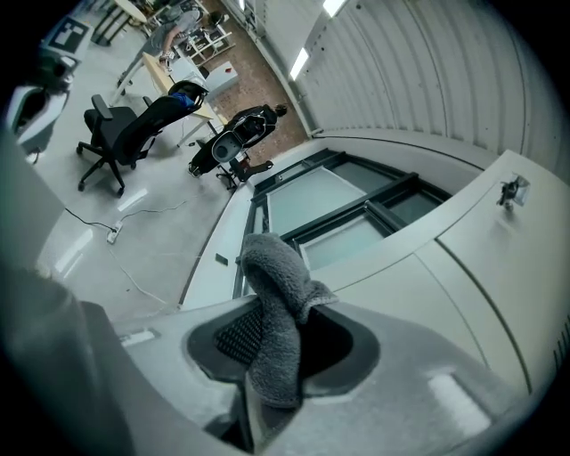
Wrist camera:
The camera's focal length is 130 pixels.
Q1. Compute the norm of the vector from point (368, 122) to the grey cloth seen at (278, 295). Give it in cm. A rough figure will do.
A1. 279 centimetres

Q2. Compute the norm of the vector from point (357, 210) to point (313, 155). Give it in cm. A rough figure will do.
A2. 284 centimetres

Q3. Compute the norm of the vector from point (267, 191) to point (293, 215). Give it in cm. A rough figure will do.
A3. 136 centimetres

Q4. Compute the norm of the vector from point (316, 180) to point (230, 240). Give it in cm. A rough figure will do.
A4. 174 centimetres

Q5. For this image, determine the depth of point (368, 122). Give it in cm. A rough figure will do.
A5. Close to 168 centimetres.

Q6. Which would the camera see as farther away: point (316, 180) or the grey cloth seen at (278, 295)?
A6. point (316, 180)

